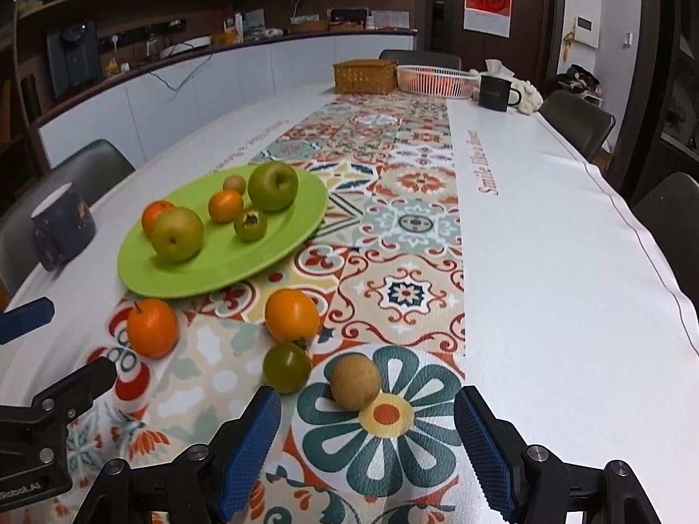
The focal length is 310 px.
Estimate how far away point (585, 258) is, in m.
0.26
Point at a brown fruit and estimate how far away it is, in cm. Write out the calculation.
Pixel: (355, 380)
Endpoints: (346, 353), (362, 410)
Apparent size = √((362 − 346)² + (410 − 353)²) = 59 px
Physical size ≈ 3.1 cm
Depth = focal length × physical size / apparent size = 310 × 3.1 / 59 = 16.3 cm
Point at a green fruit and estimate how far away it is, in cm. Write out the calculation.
Pixel: (287, 366)
Endpoints: (266, 353), (307, 381)
Apparent size = √((307 − 266)² + (381 − 353)²) = 50 px
Physical size ≈ 2.7 cm
Depth = focal length × physical size / apparent size = 310 × 2.7 / 50 = 16.7 cm
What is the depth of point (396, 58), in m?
1.04
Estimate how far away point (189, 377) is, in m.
0.18
